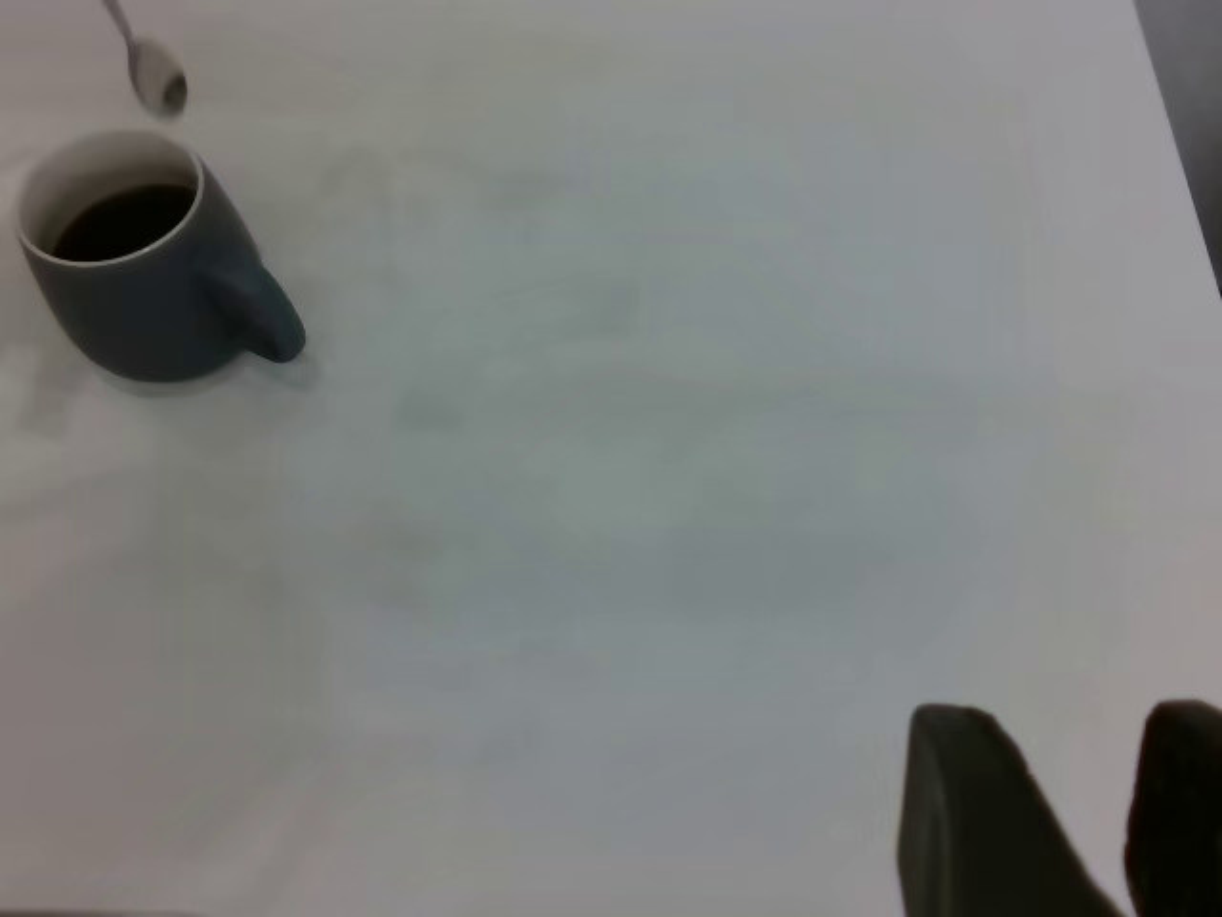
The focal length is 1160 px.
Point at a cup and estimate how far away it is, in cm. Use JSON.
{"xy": [134, 268], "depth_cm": 49.3}
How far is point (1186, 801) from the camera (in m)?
0.117
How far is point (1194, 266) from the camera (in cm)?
61.8
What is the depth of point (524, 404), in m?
0.566
